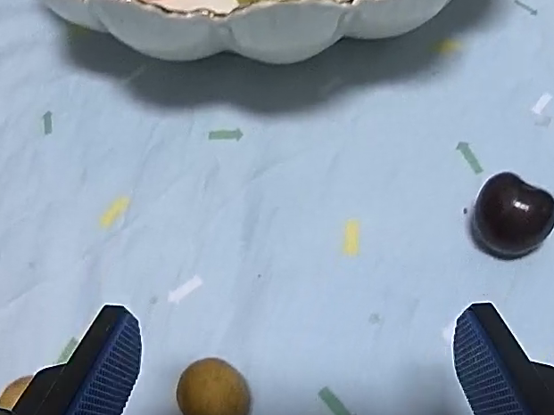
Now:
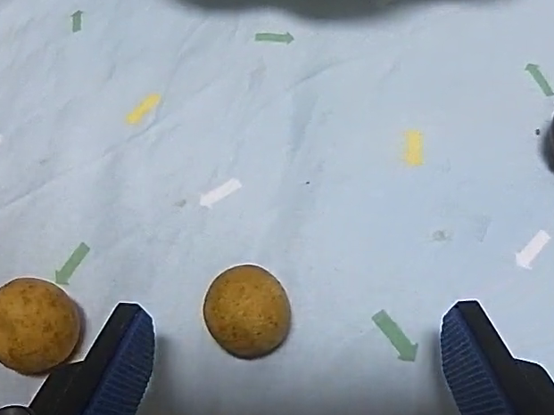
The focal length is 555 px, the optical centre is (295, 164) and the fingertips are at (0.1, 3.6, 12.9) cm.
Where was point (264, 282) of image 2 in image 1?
[224, 373]
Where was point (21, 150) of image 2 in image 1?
[12, 254]
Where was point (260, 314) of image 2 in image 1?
[221, 402]
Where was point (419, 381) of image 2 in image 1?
out of view
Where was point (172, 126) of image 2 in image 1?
[141, 228]
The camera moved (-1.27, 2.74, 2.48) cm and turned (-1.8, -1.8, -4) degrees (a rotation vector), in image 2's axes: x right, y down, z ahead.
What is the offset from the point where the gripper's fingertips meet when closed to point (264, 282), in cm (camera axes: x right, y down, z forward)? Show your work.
Match in image 1: (224, 373)
Lens distortion: too large to triangulate
Estimated depth ≈ 13.5 cm
Right of the camera = (x - centre x) * depth / focal length = (264 - 295) * 13.5 / 555 = -0.8 cm
Down from the camera = (y - centre y) * depth / focal length = (282 - 164) * 13.5 / 555 = 2.9 cm
From the fingertips = (right, down, depth) - fingertips = (-0.8, 2.9, 13.5) - (0.1, 3.6, 12.9) = (-0.9, -0.7, 0.6) cm
Between the fingers? maybe
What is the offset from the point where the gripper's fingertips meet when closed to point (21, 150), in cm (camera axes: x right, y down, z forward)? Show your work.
Match in image 1: (12, 254)
Lens distortion: too large to triangulate
Estimated depth ≈ 18.3 cm
Right of the camera ≈ -9.9 cm
Down from the camera ≈ -0.5 cm
From the fingertips = (right, down, depth) - fingertips = (-9.9, -0.5, 18.3) - (0.1, 3.6, 12.9) = (-10.0, -4.1, 5.4) cm
Between the fingers? no
